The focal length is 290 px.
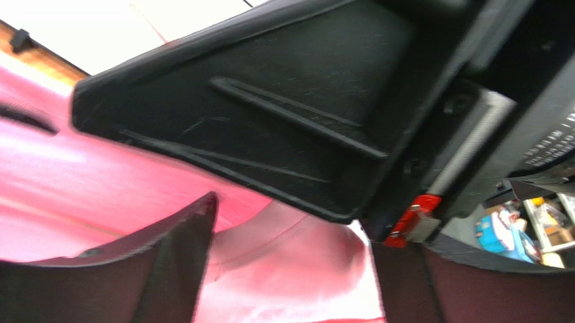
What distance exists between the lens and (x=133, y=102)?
73 millimetres

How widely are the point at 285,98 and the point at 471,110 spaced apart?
0.044 meters

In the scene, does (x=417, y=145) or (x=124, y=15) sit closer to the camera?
(x=417, y=145)

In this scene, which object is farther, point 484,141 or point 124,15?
point 124,15

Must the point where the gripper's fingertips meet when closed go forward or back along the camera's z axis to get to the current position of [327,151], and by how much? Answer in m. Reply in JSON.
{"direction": "back", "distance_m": 0.063}

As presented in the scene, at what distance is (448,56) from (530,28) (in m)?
0.019

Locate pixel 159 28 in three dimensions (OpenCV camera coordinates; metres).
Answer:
(-0.241, -0.248, 0.527)

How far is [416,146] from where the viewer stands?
2.92 inches

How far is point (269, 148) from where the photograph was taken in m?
0.084

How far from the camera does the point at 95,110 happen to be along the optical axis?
7.3 cm

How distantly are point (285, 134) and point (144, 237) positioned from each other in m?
0.054

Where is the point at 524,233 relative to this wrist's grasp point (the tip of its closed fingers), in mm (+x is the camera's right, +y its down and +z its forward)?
(3314, 958, 3943)

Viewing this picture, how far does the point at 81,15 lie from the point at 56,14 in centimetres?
3.2

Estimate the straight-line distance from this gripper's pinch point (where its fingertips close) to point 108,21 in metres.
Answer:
0.535

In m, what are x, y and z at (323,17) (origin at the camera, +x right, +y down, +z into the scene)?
(0.008, -0.035, 0.068)

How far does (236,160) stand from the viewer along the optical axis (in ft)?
0.277

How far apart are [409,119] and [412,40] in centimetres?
2.0

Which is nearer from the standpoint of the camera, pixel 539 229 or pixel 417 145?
pixel 417 145

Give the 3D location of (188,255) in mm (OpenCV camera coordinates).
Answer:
(-39, 35, 109)

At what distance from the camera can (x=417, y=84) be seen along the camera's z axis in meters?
0.070

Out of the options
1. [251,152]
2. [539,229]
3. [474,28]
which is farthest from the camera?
[539,229]

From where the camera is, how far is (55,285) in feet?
0.160

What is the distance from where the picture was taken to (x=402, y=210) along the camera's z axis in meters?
0.077

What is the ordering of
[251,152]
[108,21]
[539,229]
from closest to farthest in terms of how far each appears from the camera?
1. [251,152]
2. [108,21]
3. [539,229]

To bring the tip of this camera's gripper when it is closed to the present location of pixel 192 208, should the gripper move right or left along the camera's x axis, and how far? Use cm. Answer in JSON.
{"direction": "left", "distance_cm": 4.0}

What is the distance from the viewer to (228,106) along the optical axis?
0.250 ft
